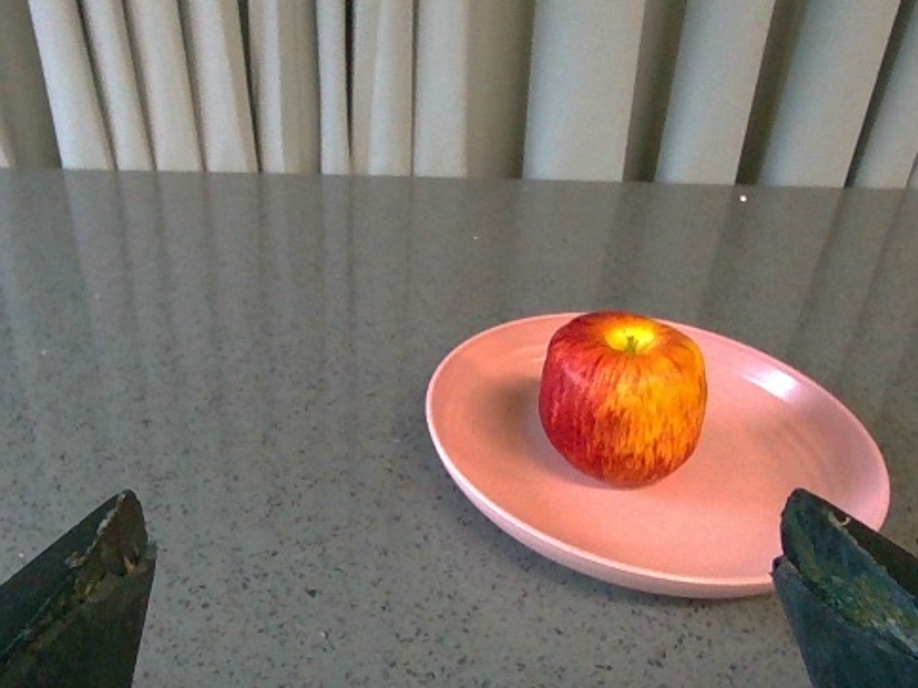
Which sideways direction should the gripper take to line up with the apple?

right

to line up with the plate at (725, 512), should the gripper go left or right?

right

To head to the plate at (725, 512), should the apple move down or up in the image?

down

